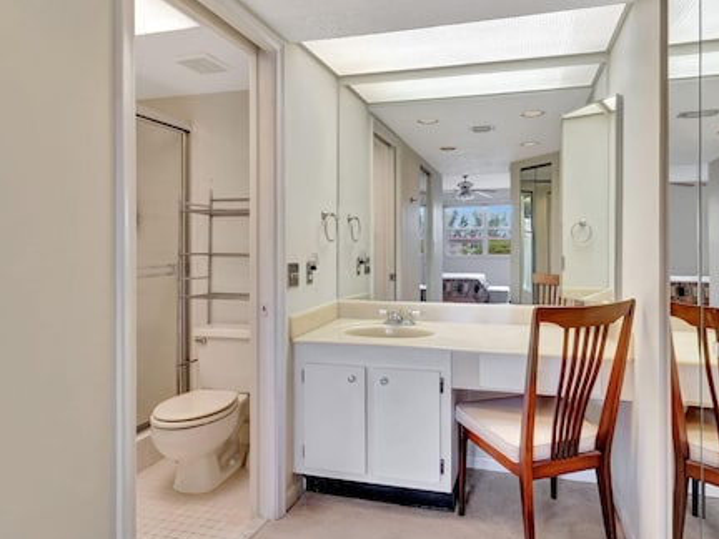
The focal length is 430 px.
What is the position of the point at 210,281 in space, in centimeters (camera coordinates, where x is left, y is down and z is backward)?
(95, 7, -300)

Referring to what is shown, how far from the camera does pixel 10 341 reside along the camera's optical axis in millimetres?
1057

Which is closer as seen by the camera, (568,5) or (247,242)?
(568,5)

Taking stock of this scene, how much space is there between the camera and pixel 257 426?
212 cm

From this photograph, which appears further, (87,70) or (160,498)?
(160,498)

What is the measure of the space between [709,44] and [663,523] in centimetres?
149

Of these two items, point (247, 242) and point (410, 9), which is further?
point (247, 242)

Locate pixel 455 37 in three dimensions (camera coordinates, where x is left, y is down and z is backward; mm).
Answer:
(-494, -1182, -2102)

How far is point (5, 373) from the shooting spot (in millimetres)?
1052

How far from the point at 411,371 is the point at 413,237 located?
35.8 inches

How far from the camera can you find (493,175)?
2.45 metres

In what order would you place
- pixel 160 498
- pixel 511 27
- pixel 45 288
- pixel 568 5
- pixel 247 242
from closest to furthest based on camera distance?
pixel 45 288
pixel 568 5
pixel 511 27
pixel 160 498
pixel 247 242

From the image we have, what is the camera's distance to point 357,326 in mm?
2439

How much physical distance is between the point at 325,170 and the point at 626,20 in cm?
162

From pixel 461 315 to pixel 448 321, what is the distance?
0.09 meters

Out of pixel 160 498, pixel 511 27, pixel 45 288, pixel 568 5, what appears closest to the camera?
pixel 45 288

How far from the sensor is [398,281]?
8.62 ft

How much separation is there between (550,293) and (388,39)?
1.60 meters

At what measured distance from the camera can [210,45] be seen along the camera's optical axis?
2194 mm

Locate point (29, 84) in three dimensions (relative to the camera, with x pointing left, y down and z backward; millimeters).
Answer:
(731, -422, -1060)

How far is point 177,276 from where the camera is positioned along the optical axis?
9.85ft

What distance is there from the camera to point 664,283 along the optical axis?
132 centimetres

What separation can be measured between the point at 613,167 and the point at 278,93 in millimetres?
1605
